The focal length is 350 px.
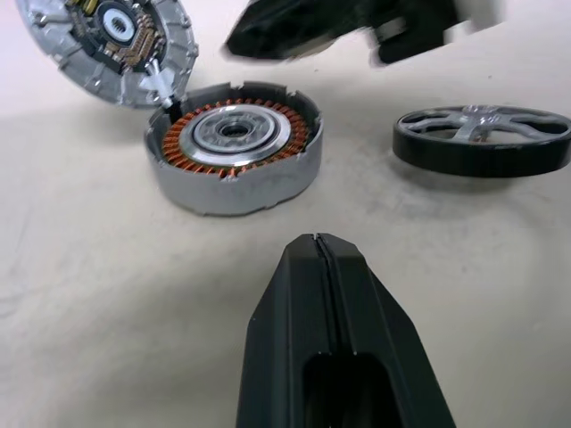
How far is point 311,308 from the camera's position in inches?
2.52

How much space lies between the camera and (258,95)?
8.07 inches

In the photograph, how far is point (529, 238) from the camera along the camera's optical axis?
14.7 centimetres

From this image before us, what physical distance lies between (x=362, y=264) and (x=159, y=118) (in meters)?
0.153

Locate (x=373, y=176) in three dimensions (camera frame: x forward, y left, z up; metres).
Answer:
(0.183, -0.046, 0.020)

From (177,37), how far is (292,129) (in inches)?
3.55

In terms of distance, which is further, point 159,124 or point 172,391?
point 159,124

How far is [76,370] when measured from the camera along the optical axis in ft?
0.381

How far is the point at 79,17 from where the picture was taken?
0.165 metres

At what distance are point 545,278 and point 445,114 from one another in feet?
0.320

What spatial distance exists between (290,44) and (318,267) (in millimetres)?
116

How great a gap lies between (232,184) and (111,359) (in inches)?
3.14

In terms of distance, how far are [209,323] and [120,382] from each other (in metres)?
0.033

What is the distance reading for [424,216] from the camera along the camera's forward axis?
160mm

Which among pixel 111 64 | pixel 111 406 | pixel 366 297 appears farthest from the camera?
pixel 111 64

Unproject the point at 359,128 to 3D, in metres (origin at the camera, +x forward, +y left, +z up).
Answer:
(0.216, -0.046, 0.053)

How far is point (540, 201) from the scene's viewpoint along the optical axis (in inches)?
6.40

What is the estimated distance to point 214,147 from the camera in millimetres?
168

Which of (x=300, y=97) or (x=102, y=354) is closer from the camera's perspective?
(x=102, y=354)

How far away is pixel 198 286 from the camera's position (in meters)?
0.138

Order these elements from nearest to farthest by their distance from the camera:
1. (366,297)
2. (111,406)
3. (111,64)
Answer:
(366,297) → (111,406) → (111,64)

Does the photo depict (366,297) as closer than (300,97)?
Yes

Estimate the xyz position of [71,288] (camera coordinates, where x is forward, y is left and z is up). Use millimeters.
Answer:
(140, 86, -30)
